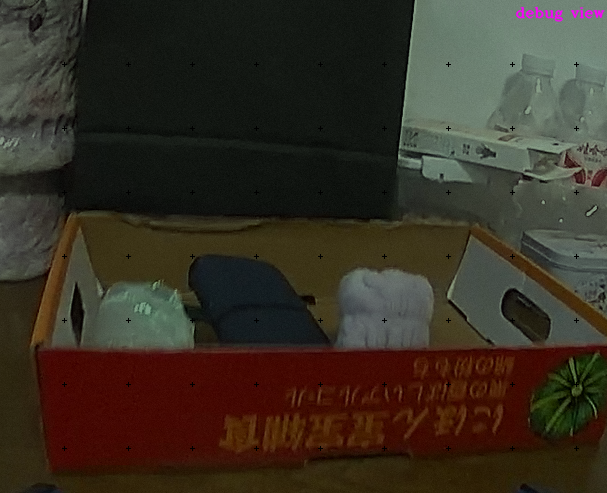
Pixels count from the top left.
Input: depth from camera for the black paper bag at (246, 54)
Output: Its depth is about 52.0 centimeters.
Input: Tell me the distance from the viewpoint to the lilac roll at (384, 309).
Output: 38.5 centimeters.
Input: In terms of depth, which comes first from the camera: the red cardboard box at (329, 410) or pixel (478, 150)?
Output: Looks like the red cardboard box at (329, 410).
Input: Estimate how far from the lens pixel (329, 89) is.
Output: About 53.0 centimeters.
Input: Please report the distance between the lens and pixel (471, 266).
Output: Around 56.8 centimeters.
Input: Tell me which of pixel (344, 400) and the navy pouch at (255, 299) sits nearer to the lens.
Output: Pixel (344, 400) is nearer.
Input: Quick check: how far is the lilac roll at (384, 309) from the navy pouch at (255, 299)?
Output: Approximately 8.4 centimeters.
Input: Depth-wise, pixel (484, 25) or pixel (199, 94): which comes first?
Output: Going with pixel (199, 94).
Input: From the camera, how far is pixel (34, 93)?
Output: Pixel (34, 93) sits about 50.1 centimeters away.
